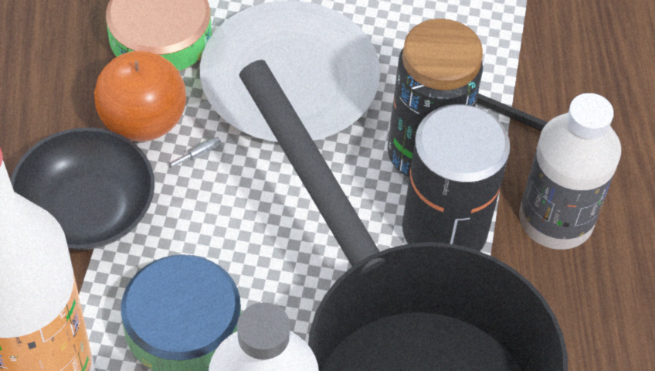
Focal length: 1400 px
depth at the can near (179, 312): 99 centimeters.
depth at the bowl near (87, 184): 108 centimeters.
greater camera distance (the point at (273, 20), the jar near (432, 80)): The point at (273, 20).
